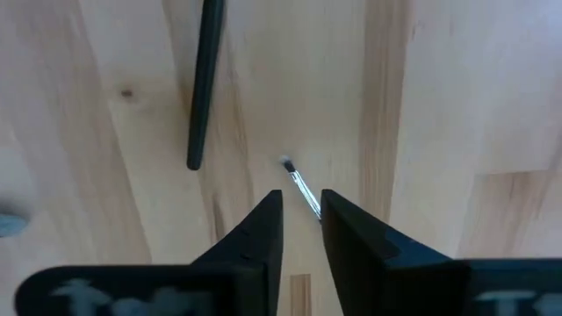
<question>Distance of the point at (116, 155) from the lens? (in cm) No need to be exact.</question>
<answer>The camera is 13 centimeters from the point at (116, 155).</answer>
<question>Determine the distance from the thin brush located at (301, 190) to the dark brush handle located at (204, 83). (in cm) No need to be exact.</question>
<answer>~7 centimeters</answer>
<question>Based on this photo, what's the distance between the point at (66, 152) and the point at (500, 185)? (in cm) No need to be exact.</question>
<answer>It's about 22 centimeters.</answer>
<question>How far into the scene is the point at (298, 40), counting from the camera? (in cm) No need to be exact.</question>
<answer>Depth: 12 centimeters.</answer>
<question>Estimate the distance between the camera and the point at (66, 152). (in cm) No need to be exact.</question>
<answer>Roughly 13 centimeters.</answer>
